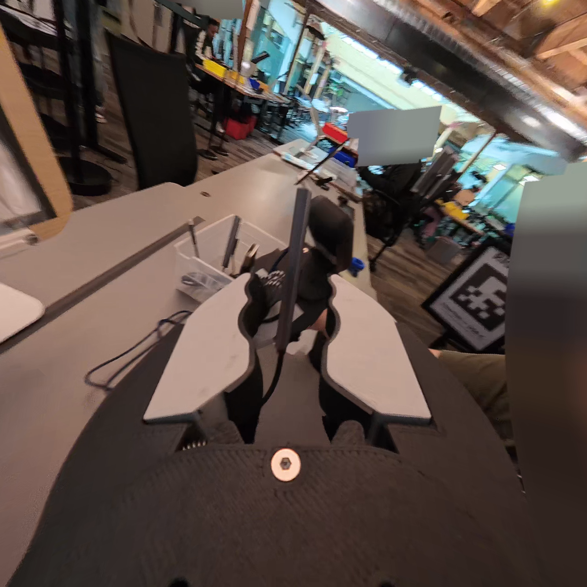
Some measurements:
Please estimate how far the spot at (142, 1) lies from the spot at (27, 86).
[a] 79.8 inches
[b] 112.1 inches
[a] 79.8 inches
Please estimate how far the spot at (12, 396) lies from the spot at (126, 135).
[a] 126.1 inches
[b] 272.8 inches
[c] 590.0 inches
[a] 126.1 inches
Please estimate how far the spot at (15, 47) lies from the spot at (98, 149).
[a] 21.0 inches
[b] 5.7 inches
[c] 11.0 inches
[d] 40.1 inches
[d] 40.1 inches
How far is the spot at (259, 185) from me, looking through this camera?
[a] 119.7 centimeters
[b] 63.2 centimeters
[a] 119.7 centimeters
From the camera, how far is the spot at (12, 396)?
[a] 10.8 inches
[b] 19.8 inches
[a] 10.8 inches
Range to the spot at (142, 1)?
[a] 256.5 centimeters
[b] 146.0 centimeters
[a] 256.5 centimeters
